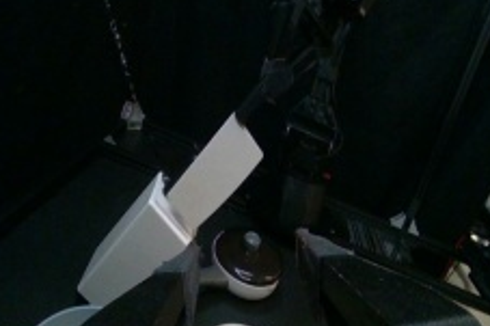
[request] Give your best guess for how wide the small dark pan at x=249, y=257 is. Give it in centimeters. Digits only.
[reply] 11.5
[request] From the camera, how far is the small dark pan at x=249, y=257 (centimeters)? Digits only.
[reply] 56.3
